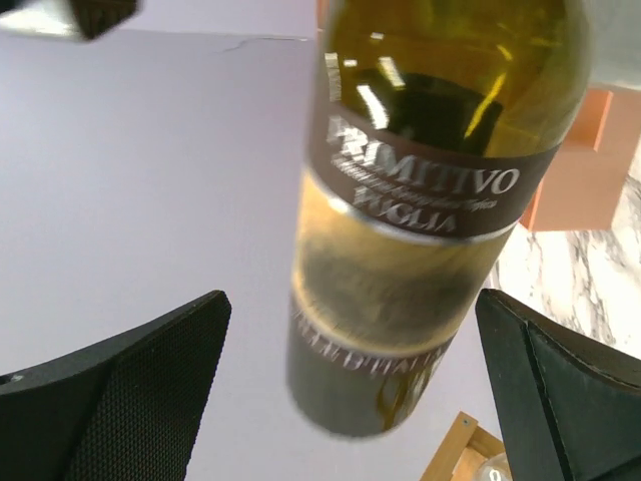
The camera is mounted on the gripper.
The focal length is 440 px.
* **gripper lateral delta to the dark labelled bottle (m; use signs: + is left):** -0.024
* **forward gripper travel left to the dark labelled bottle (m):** 0.005
